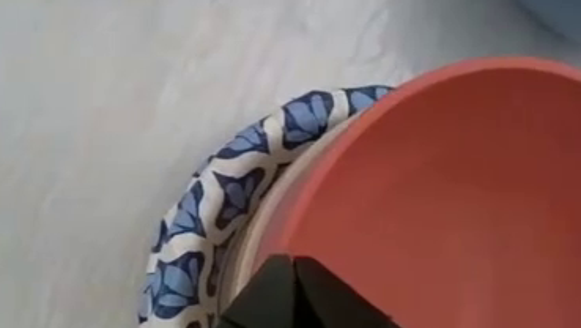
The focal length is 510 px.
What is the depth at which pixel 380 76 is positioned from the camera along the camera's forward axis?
0.279m

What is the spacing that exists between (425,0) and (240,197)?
0.169 m

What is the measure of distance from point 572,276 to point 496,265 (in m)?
0.025

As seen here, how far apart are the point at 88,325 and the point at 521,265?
0.183 meters

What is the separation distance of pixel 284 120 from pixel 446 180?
2.51 inches

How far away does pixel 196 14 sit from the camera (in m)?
0.263

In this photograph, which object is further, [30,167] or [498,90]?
[30,167]

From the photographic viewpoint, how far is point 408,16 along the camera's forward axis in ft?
0.950

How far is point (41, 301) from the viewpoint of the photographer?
220 mm

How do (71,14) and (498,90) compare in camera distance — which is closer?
(498,90)

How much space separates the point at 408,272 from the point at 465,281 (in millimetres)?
22

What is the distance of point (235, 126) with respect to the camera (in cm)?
25.6

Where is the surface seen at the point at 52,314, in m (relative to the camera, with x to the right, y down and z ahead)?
(-0.110, 0.069, 0.220)

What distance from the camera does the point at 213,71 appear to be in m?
0.259

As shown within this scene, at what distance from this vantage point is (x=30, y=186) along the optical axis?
0.229m

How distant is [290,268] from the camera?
0.096 m

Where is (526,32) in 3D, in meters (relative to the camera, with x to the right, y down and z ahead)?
(0.131, -0.073, 0.304)

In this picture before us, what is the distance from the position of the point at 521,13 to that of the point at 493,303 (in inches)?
7.36

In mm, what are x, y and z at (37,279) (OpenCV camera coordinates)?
(-118, 54, 221)

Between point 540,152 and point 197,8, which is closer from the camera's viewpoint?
point 540,152

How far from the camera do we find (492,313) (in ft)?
0.616
